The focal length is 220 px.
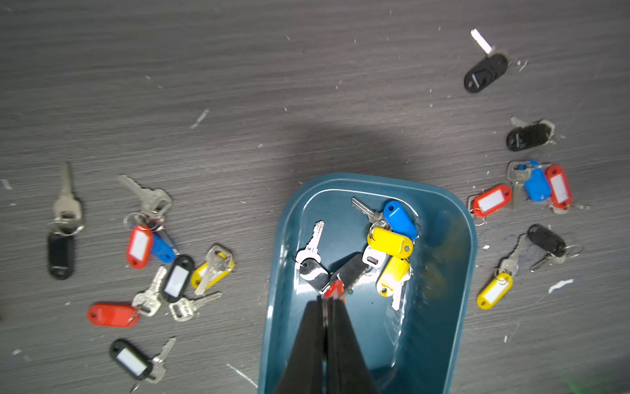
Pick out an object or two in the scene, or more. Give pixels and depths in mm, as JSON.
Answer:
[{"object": "storage box", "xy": [443, 272], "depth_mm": 208}, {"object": "red-tagged key", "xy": [335, 290], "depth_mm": 228}]

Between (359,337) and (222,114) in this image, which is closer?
(222,114)

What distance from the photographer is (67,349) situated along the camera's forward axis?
0.743 ft

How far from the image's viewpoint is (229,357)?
24.2 cm

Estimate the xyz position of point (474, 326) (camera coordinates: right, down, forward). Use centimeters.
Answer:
(18.5, 15.3, 26.3)

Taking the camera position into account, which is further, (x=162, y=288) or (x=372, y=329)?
(x=372, y=329)

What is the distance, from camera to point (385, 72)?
8.84 inches

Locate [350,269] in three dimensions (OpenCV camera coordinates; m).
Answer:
(0.033, 0.078, 0.232)

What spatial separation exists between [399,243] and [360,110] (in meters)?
0.134

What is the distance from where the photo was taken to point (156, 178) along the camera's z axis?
21.6 centimetres

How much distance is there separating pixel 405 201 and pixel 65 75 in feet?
1.118

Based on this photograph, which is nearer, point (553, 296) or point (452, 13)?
point (452, 13)

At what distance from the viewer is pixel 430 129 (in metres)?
0.235

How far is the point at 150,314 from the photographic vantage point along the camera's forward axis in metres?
0.228

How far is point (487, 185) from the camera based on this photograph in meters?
0.247

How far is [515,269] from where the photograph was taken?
0.852 feet

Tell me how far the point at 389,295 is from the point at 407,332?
4.5 centimetres

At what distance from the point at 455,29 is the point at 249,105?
0.733 ft
